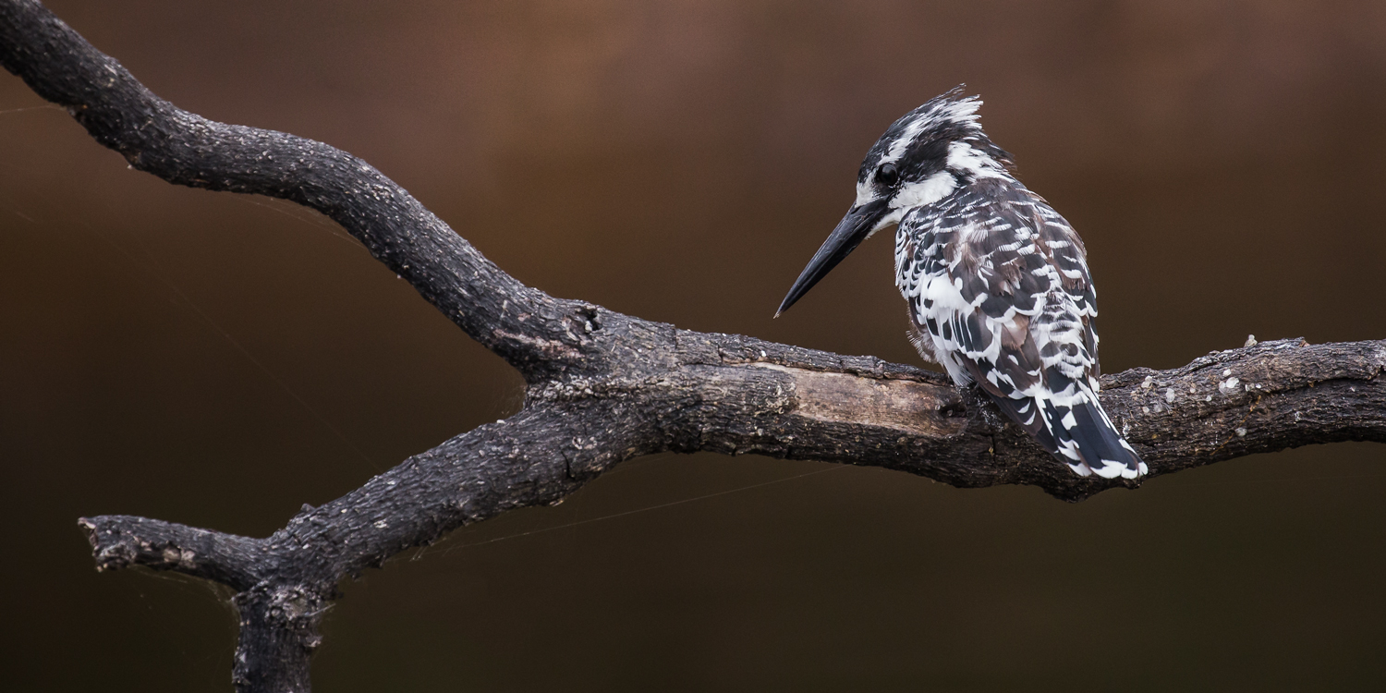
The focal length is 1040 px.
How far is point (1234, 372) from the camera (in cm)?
40.8
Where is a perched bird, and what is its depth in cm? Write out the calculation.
Position in the image: (986, 280)
Edge pixels: (886, 130), (1124, 477)
Size in the image = √((1124 - 886)² + (477 - 130)²) = 421 px
Real size ≈ 16.0 cm
Distance = focal length × real size / size in the image = 1040 × 16.0 / 421 = 39.5 cm
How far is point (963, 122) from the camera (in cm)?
45.2
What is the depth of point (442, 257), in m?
0.371
